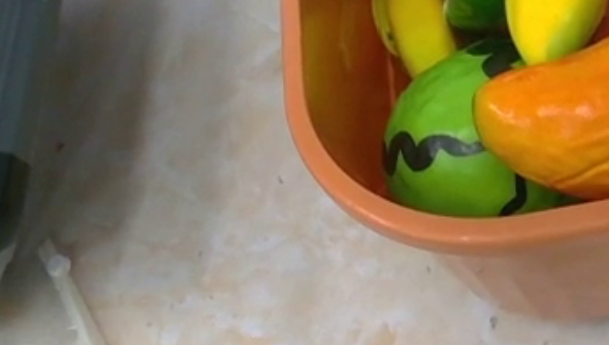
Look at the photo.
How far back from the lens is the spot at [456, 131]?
27.6 cm
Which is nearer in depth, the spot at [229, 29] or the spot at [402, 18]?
the spot at [402, 18]
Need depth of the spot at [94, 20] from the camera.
63.0 cm
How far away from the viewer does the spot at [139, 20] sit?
60.6 cm
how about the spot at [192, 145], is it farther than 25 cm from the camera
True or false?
true
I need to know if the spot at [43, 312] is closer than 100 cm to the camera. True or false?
true
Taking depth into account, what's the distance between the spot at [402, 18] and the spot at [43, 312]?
32.1 cm
